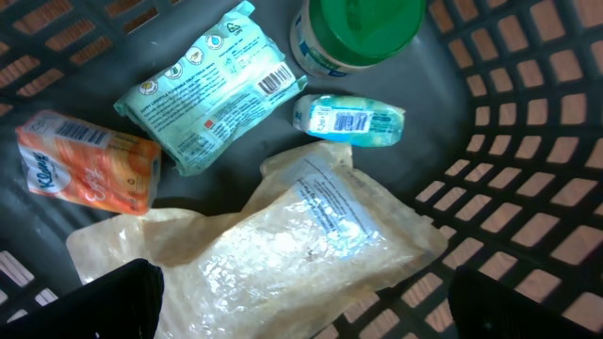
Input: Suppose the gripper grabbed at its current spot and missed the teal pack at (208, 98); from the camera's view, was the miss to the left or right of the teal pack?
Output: Right.
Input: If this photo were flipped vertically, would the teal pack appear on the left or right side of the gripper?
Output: Left.
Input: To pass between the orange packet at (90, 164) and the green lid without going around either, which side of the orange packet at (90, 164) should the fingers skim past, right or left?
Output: Right.
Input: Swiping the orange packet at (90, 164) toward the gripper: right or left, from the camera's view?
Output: Right.
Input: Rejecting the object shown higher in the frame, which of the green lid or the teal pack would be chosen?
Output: The teal pack.
